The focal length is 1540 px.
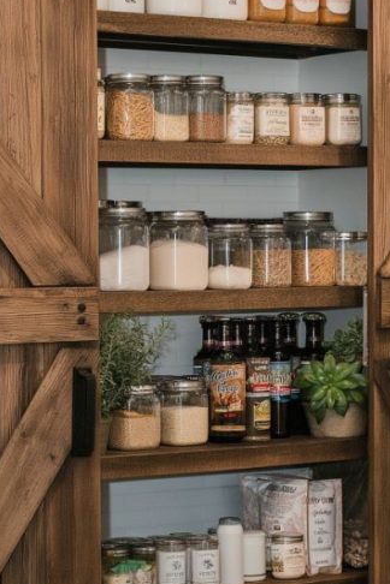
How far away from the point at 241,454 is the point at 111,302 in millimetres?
535

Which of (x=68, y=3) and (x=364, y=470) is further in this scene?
(x=364, y=470)

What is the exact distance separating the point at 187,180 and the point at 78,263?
3.00ft

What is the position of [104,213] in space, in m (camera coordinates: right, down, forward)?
(-0.22, -0.19, 3.79)

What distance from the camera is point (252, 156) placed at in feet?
13.0

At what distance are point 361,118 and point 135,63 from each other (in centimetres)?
66

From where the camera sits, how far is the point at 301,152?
4.04 metres

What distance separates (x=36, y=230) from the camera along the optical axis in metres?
3.48

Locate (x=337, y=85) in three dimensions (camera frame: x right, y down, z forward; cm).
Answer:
(41, -59, 444)

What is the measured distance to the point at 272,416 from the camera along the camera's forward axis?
13.3ft

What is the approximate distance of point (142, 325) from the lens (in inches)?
157

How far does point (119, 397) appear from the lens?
3799mm

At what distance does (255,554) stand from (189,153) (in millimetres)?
1066

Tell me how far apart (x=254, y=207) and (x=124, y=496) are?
36.8 inches

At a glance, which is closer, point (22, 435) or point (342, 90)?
point (22, 435)

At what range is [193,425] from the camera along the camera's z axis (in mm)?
3898

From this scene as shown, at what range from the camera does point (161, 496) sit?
14.2 ft

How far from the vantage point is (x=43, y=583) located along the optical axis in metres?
3.51

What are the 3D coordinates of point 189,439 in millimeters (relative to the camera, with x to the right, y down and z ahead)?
(-14, 375, 3897)

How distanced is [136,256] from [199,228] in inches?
8.1

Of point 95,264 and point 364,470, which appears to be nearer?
point 95,264
